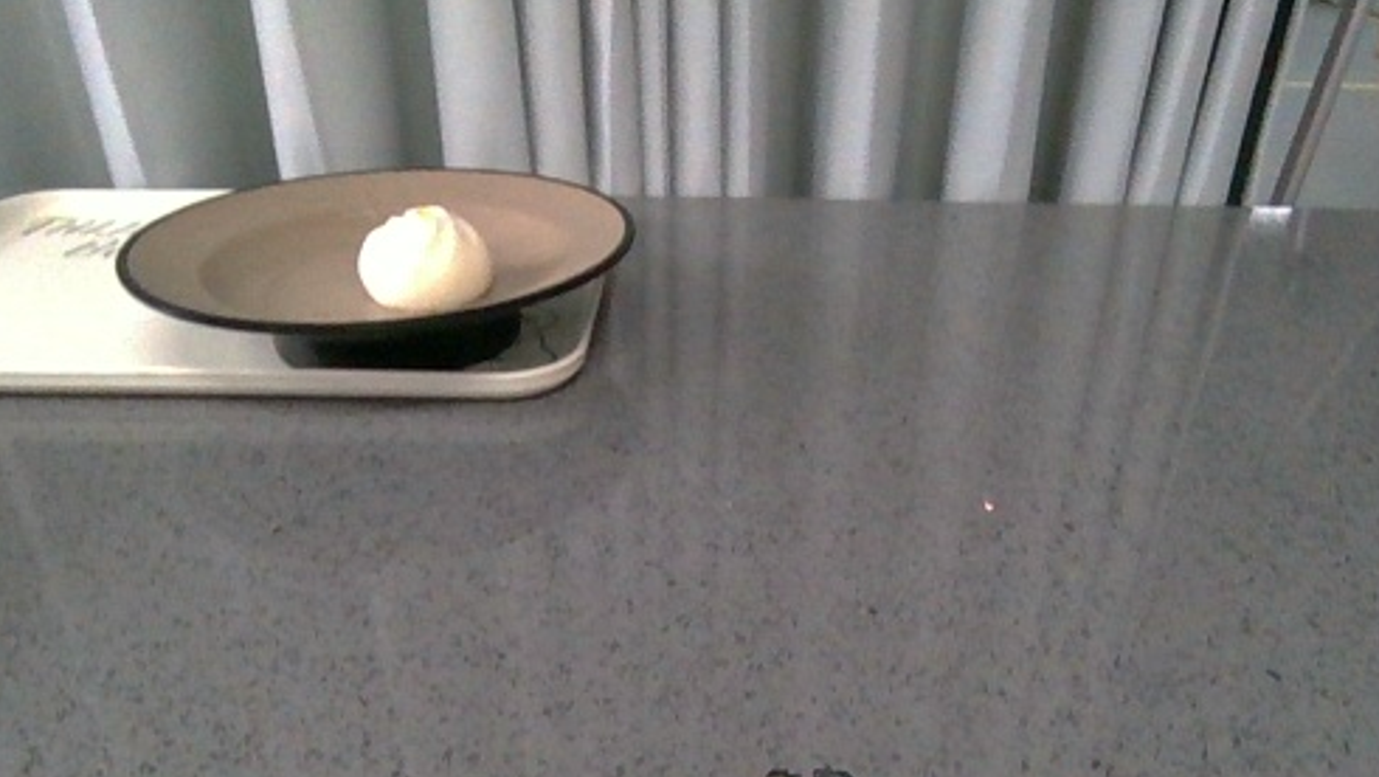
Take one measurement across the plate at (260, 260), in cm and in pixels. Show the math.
Physical size: about 21.6 cm
Edge pixels: (120, 273), (631, 239)
Size in pixels = sqrt((631 - 120)^2 + (273 - 239)^2) = 512 px
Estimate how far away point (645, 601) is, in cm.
35.2
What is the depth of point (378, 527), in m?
0.387
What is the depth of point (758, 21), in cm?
67.6
